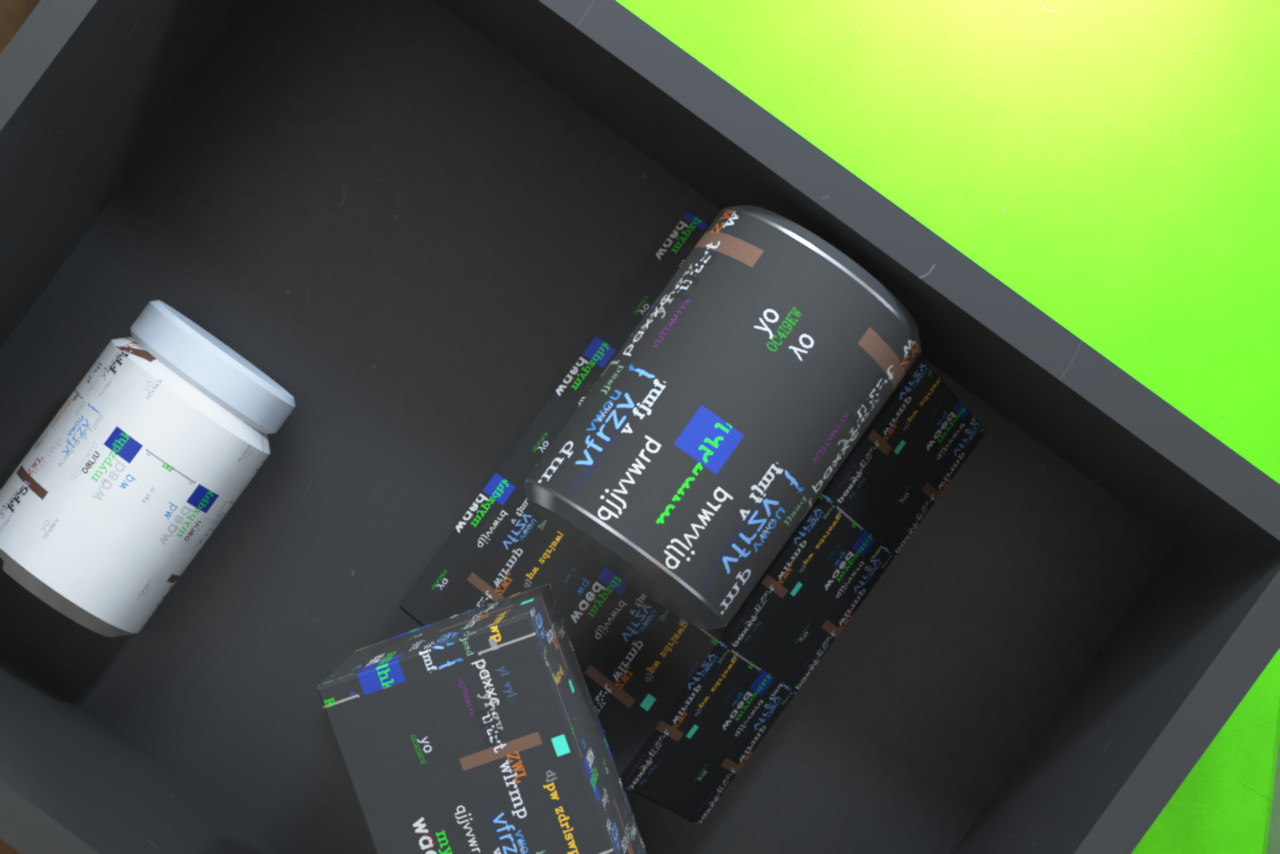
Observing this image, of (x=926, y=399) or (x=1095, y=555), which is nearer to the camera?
(x=926, y=399)

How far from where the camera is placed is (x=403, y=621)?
0.940 meters

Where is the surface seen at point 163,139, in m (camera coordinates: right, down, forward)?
(-0.168, -0.101, 0.945)

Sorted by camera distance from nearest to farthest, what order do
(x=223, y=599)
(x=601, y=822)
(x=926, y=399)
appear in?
(x=601, y=822)
(x=926, y=399)
(x=223, y=599)

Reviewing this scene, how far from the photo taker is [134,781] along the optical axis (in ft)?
2.915

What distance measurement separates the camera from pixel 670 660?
83.4cm

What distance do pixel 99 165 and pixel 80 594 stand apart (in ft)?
0.473

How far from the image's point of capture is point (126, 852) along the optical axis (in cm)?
79.4

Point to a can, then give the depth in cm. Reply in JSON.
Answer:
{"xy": [725, 414], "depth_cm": 77.0}

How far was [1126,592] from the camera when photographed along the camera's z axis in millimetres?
941

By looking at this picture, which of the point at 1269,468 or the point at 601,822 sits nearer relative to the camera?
the point at 601,822

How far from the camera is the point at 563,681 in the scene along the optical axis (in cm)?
77.5

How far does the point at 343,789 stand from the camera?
3.078 ft

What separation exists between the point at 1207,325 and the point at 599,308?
21.5 cm

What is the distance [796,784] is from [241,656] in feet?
0.654

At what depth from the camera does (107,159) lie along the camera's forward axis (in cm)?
90.4

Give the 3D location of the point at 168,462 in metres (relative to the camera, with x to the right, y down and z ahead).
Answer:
(-0.154, 0.012, 0.878)

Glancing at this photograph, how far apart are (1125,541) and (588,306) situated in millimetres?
206
